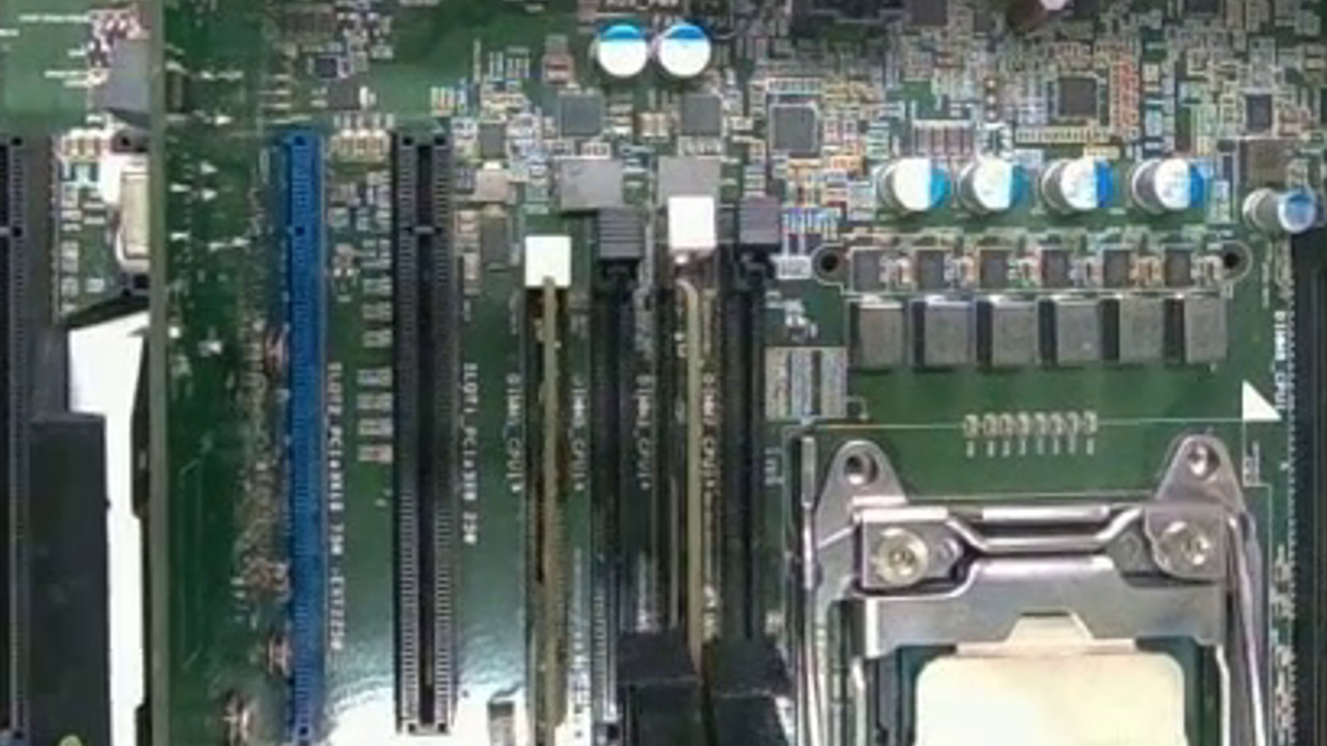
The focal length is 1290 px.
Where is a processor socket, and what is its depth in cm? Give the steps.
Pixel: (1062, 698)
Endpoints: (799, 648), (1266, 648)
Span in the image = 1266 - 799 = 467 px
Actual span ≈ 7.4 cm
Distance from the camera = focal length × actual span / span in the image = 1290 × 7.4 / 467 = 20.4 cm
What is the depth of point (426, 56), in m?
0.200
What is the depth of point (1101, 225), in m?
0.206
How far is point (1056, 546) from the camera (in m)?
0.200
